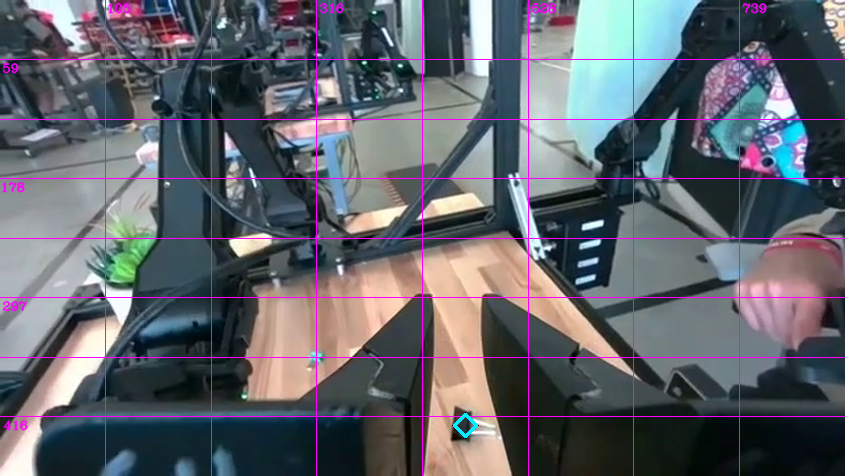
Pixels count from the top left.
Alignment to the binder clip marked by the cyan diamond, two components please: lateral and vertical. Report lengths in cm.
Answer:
Right by 3 centimetres; down by 28 centimetres
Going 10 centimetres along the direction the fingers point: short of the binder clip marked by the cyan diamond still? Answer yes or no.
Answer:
Yes
